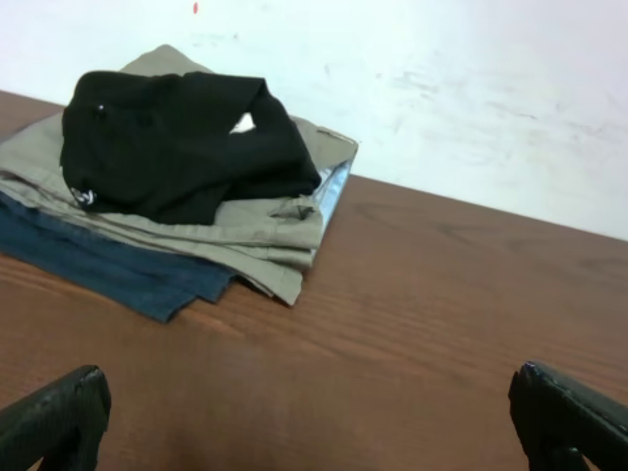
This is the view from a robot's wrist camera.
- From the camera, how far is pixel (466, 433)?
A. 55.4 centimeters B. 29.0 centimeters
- B. 29.0 centimeters
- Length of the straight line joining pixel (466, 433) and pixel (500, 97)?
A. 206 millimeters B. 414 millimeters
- B. 414 millimeters
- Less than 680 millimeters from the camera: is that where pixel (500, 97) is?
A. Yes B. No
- A. Yes
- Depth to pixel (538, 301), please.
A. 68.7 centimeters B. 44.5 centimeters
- B. 44.5 centimeters
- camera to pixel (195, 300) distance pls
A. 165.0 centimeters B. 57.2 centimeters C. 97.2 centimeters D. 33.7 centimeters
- D. 33.7 centimeters
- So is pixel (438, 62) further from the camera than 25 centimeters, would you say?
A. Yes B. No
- A. Yes
